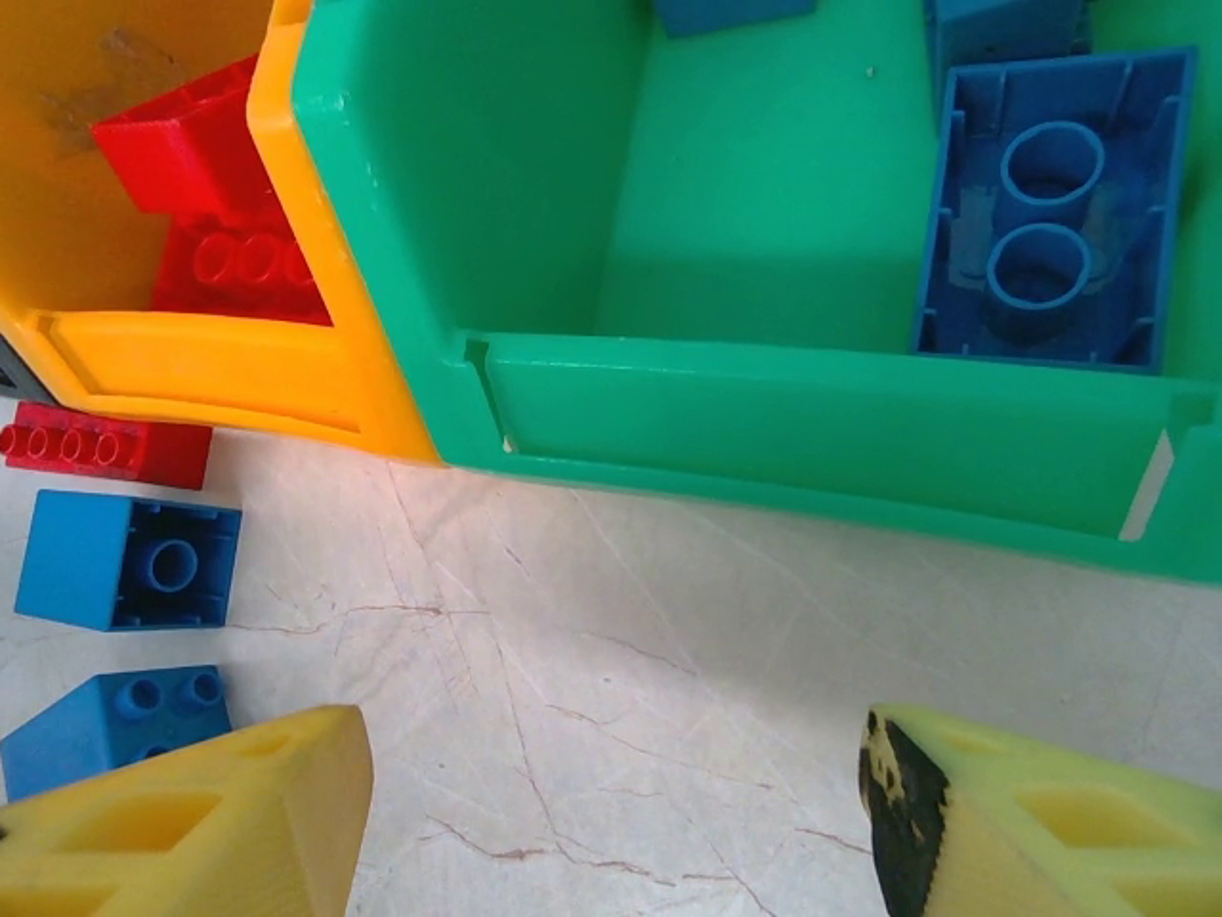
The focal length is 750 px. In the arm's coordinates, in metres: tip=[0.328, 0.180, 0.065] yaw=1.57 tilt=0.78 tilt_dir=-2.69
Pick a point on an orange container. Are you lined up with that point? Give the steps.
Orange container: pixel (210, 363)
Spot straight below the gripper: (726, 706)
Offset right in the image ≈ -0.092 m
Offset up in the image ≈ 0.067 m
Image right, in the arm's axes = (cos(yaw), sin(yaw)) = (cos(1.57), sin(1.57)) = (0.001, 1.000)
Image up, in the arm's axes = (-sin(yaw), cos(yaw)) = (-1.000, 0.001)
Move = offset right × image right + offset up × image up = -0.092 × (0.001, 1.000) + 0.067 × (-1.000, 0.001) = (-0.067, -0.092) m
New position = tip + move = (0.328, 0.180) + (-0.067, -0.092) = (0.261, 0.088) m
Length of the move = √((-0.067)² + (-0.092)²) = 0.114 m
Lined up (within 0.02 m)? 0.114 ≥ 0.02, so no
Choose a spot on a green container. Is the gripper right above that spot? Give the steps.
Green container: pixel (802, 411)
Spot straight below the gripper: (726, 706)
Offset right in the image ≈ 0.024 m
Offset up in the image ≈ 0.042 m
Image right, in the arm's axes = (cos(yaw), sin(yaw)) = (cos(1.57), sin(1.57)) = (0.001, 1.000)
Image up, in the arm's axes = (-sin(yaw), cos(yaw)) = (-1.000, 0.001)
Move = offset right × image right + offset up × image up = 0.024 × (0.001, 1.000) + 0.042 × (-1.000, 0.001) = (-0.042, 0.024) m
New position = tip + move = (0.328, 0.180) + (-0.042, 0.024) = (0.286, 0.204) m
Length of the move = √((-0.042)² + 0.024²) = 0.048 m
Lined up (within 0.02 m)? 0.048 ≥ 0.02, so no
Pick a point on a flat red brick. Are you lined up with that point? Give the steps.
Flat red brick: pixel (105, 444)
Spot straight below the gripper: (726, 706)
Offset right in the image ≈ -0.161 m
Offset up in the image ≈ 0.063 m
Image right, in the arm's axes = (cos(yaw), sin(yaw)) = (cos(1.57), sin(1.57)) = (0.001, 1.000)
Image up, in the arm's axes = (-sin(yaw), cos(yaw)) = (-1.000, 0.001)
Move = offset right × image right + offset up × image up = -0.161 × (0.001, 1.000) + 0.063 × (-1.000, 0.001) = (-0.063, -0.161) m
New position = tip + move = (0.328, 0.180) + (-0.063, -0.161) = (0.265, 0.019) m
Length of the move = √((-0.063)² + (-0.161)²) = 0.173 m
Lined up (within 0.02 m)? 0.173 ≥ 0.02, so no
